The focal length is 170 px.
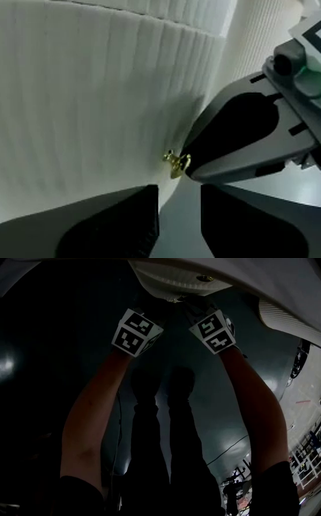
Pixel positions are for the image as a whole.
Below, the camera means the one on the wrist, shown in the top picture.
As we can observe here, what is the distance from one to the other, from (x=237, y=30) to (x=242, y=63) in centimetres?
13.8

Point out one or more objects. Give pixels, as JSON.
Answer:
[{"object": "small gold knob", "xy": [175, 163]}]

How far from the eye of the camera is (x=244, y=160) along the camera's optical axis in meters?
0.118

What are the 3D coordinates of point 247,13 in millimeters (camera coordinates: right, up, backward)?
(338, 446, -536)

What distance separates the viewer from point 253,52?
590mm

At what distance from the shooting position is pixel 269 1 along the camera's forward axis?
46.9 centimetres

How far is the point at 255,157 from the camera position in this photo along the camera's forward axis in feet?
0.375

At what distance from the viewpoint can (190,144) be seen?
0.150 metres

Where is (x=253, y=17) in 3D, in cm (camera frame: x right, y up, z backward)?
(35.6, 42.5, -52.6)

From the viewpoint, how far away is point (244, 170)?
4.76 inches

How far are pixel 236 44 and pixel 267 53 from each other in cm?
13.4

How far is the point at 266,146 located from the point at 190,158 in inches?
2.48

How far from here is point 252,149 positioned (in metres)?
0.117

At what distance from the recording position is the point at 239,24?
578 mm
